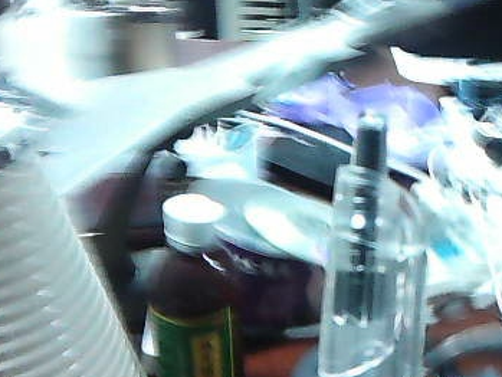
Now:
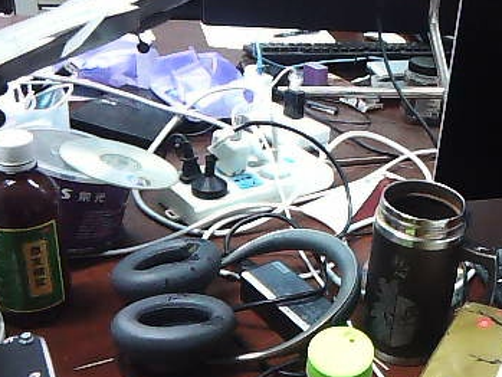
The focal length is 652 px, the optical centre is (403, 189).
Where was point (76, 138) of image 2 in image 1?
[263, 192]
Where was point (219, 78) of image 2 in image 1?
[416, 117]
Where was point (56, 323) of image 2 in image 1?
out of view
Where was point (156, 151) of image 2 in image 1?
hidden
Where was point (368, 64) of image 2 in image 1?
out of view
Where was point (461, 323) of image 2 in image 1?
out of view
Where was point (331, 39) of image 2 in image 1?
out of view
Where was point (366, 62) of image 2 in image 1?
out of view
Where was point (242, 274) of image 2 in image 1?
out of view
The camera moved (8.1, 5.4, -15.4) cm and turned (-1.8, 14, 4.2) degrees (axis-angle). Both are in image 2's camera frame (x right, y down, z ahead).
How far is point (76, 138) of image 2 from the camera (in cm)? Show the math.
In image 1: (263, 192)
Lens distortion: small
Without the rotation = (263, 192) rotated by (1.8, -14, -4.2) degrees = (83, 188)
Parallax in y = 188 − 138 = 50 px
Pixels from centre = 188 − 189 = -1 px
Depth = (focal length × move down − pixels from centre × move ahead) / parallax = (652 × 5.4 − (-1) × (-15.4)) / 50 = (3520.8 − 15.4) / 50 = 3505.4 / 50 = 70.1 cm
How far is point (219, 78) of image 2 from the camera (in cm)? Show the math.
In image 1: (416, 117)
Lens distortion: small
Without the rotation = (416, 117) rotated by (1.8, -14, -4.2) degrees = (248, 99)
Parallax in x = 248 − 219 = 29 px
Pixels from centre = 248 − 403 = -155 px
Depth = (focal length × move right − pixels from centre × move ahead) / parallax = (652 × 8.1 − (-155) × (-15.4)) / 29 = (5281.2 − 2387) / 29 = 2894.2 / 29 = 99.8 cm
